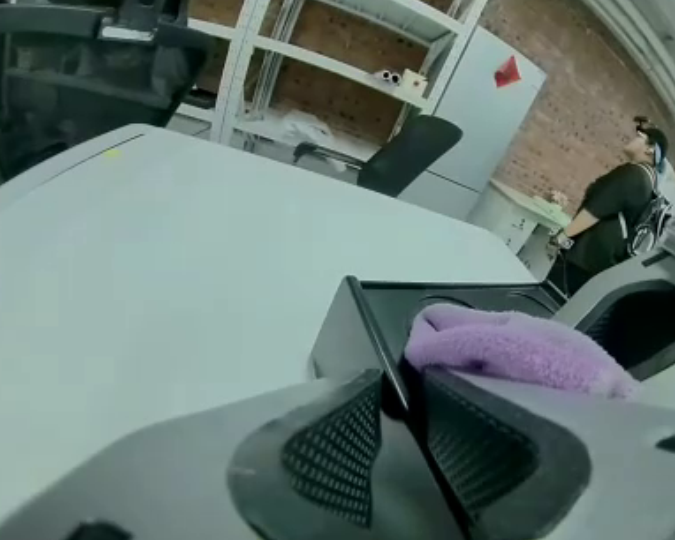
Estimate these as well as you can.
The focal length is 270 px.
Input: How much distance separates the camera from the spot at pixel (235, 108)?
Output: Somewhere near 121.4 cm.
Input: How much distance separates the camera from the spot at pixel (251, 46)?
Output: Somewhere near 102.6 cm.
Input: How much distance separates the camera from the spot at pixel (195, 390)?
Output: Somewhere near 16.3 cm.
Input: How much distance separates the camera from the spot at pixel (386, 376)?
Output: Somewhere near 11.7 cm.
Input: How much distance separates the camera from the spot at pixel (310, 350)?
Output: Somewhere near 21.4 cm.
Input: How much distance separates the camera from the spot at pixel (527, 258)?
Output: Somewhere near 220.1 cm.
